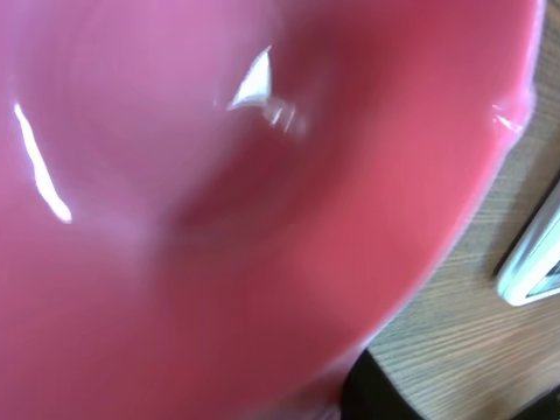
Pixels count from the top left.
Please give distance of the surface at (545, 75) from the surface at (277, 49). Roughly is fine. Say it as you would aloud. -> nine centimetres
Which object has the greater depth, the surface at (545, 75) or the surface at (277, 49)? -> the surface at (545, 75)
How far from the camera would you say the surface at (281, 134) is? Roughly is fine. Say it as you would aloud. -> eight centimetres
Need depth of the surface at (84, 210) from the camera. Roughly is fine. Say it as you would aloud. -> seven centimetres
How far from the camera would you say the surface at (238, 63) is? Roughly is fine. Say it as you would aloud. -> seven centimetres
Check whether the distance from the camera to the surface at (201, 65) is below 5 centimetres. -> no
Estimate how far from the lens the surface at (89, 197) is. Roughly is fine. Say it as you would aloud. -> seven centimetres
